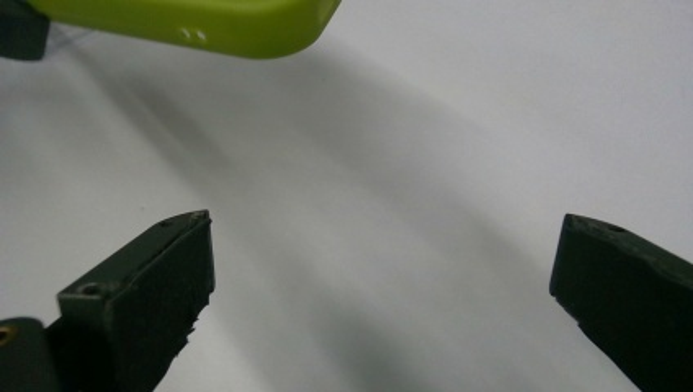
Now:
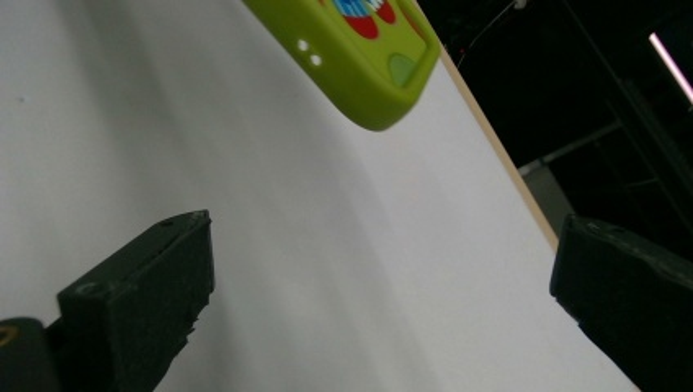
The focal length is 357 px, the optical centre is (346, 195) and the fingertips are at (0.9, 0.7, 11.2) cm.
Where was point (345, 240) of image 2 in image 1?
[429, 176]
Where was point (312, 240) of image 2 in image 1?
[393, 192]
